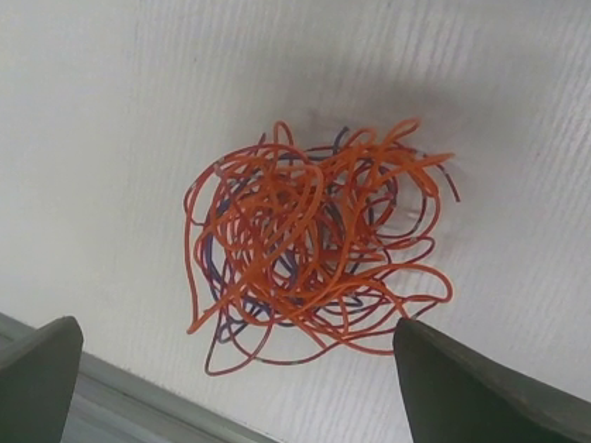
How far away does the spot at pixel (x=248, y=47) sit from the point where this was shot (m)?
The depth is 0.261 metres.

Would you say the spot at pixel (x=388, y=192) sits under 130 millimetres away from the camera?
no

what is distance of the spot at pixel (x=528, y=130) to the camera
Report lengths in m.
The spot at pixel (x=528, y=130) sits about 0.240 metres away.

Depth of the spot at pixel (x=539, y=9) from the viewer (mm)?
Maybe 227 millimetres.

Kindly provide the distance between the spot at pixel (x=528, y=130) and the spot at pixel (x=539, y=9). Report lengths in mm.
46 millimetres

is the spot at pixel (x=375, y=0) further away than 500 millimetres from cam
no

